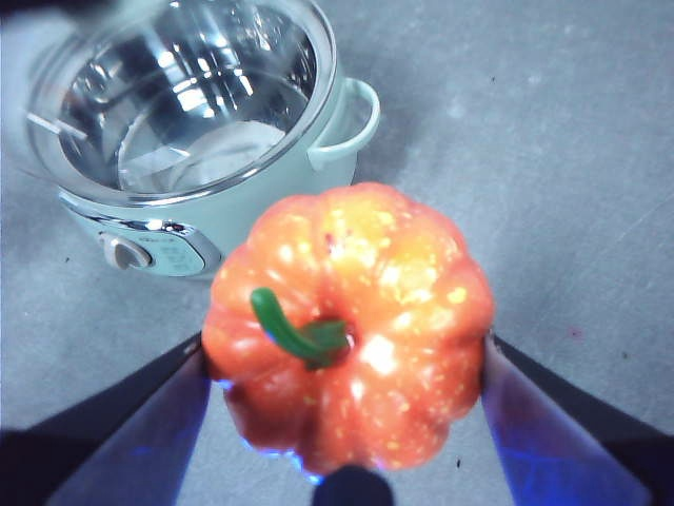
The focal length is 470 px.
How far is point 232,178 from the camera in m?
0.31

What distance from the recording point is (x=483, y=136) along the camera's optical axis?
0.47 meters

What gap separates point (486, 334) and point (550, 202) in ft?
1.16

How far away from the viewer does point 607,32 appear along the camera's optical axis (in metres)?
0.51

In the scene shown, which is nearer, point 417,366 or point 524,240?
point 417,366

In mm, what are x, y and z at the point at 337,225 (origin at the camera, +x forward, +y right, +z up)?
(111, -2, 6)

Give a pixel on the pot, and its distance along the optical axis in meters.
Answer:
(190, 115), 0.485 meters

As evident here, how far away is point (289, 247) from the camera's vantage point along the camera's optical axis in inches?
4.34

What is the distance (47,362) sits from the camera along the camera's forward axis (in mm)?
413

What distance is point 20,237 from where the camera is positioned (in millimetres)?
480

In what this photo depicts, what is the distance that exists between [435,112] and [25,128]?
36.2cm

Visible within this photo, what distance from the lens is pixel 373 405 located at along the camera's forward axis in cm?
9.9

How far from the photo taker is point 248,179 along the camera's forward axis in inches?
12.20

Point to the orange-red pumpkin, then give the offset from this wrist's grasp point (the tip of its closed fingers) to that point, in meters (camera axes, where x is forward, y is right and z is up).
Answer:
(352, 320), offset (-0.025, 0.002, 0.010)

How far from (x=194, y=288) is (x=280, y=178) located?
6.37 inches

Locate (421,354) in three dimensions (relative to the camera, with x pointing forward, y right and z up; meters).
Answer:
(0.103, 0.016, -0.022)

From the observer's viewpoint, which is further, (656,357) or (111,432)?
(656,357)

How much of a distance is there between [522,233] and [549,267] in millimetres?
37

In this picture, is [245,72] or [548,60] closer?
[245,72]
